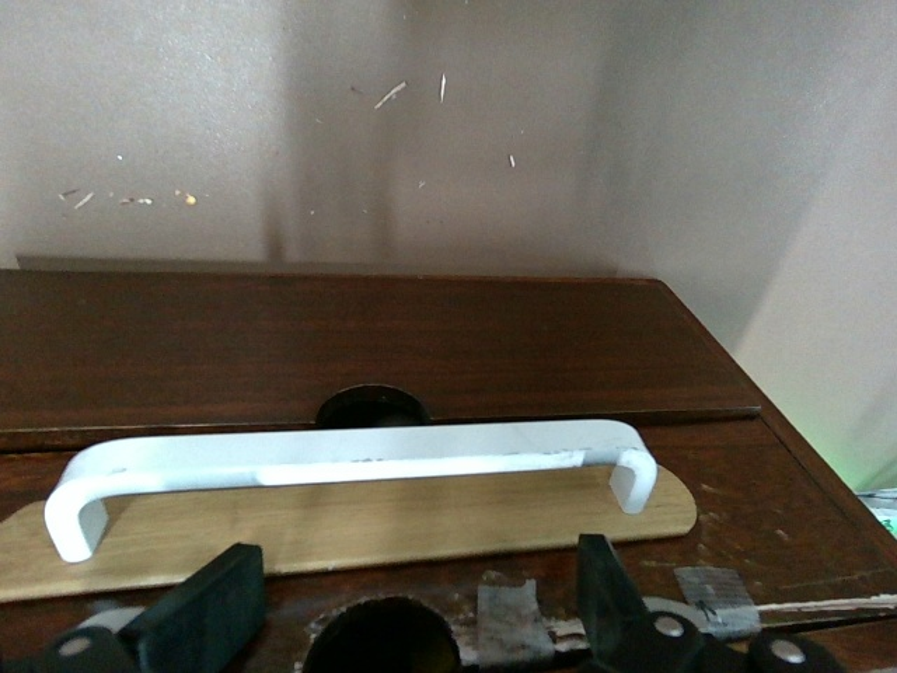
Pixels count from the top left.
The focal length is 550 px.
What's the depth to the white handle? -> ~13.6 centimeters
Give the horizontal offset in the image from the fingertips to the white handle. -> 2.6 centimeters to the left
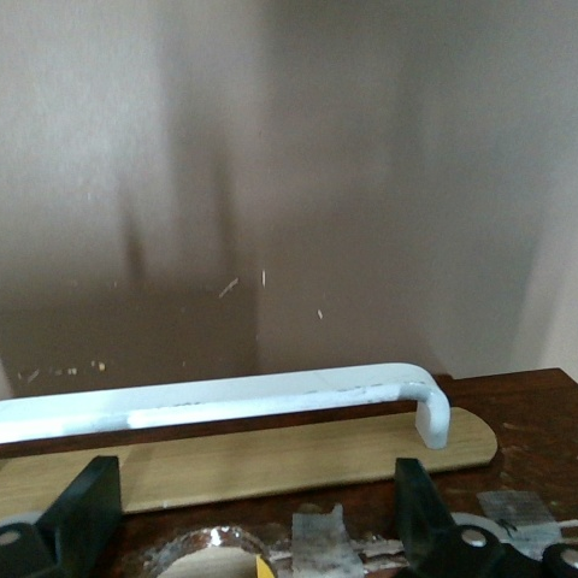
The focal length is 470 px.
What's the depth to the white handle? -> ~16.1 centimeters
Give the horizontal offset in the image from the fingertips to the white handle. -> 3.6 centimeters to the left
